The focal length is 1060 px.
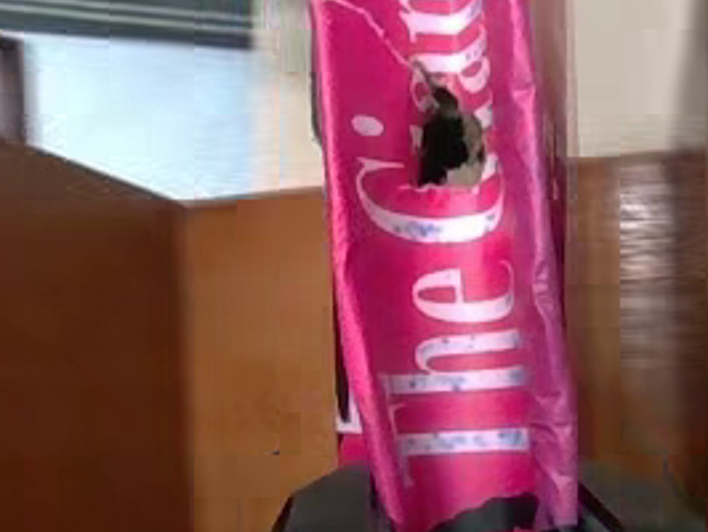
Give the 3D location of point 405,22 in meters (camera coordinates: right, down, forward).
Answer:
(0.004, -0.020, 0.089)

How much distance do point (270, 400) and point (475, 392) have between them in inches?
7.67

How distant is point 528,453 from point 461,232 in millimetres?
18

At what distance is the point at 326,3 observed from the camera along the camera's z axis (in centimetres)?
9.0

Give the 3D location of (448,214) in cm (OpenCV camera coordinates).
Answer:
(0.8, -0.4, 8.6)

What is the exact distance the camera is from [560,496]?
0.260 feet

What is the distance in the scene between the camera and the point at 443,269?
8.5 cm

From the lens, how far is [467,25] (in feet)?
0.290

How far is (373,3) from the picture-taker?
90 mm

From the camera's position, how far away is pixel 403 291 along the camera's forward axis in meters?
0.085

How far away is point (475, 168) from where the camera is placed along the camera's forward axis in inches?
3.40

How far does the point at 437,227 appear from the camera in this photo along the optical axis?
0.086m

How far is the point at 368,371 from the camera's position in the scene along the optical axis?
83 mm

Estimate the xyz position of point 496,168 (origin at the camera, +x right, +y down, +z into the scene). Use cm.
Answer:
(1.1, -0.8, 8.6)
